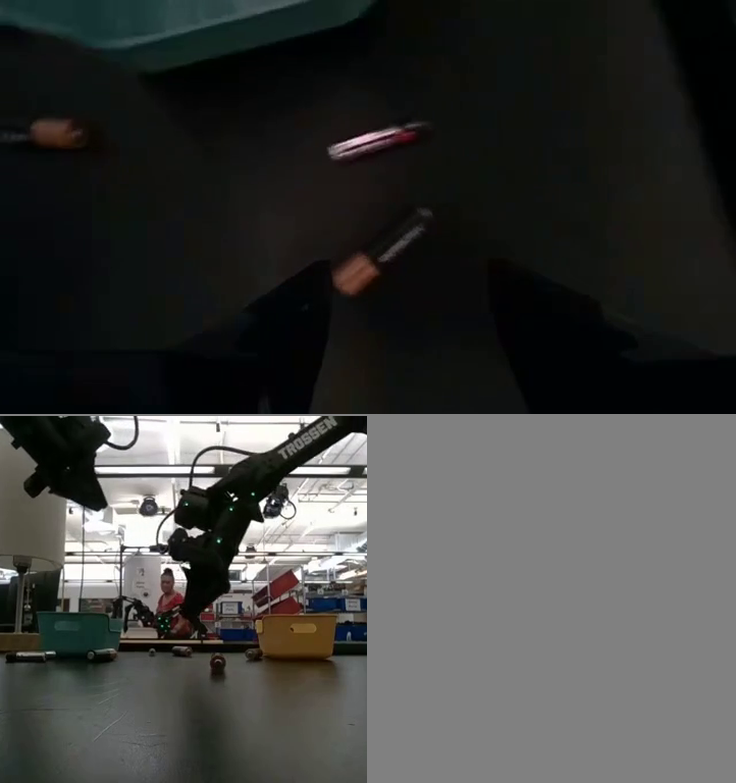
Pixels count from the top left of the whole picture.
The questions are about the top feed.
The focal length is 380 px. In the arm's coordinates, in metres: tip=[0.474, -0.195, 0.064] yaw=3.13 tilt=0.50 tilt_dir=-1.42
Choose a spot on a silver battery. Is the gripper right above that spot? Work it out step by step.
Silver battery: pixel (374, 142)
Going straight down, the gripper lands at: (407, 268)
Offset right in the image: about -0.015 m
Offset up in the image: about 0.059 m
Image right, in the arm's axes = (cos(yaw), sin(yaw)) = (cos(3.13), sin(3.13)) = (-1.000, 0.012)
Image up, in the arm's axes = (-sin(yaw), cos(yaw)) = (-0.012, -1.000)
Move = offset right * image right + offset up * image up = -0.015 * (-1.000, 0.012) + 0.059 * (-0.012, -1.000) = (0.014, -0.059) m
Goal = tip + move = (0.474, -0.195) + (0.014, -0.059) = (0.488, -0.254) m
Distance to move = sqrt(0.014^2 + (-0.059)^2) = 0.061 m
Lined up (within 0.02 m)? 0.061 >= 0.02, so no
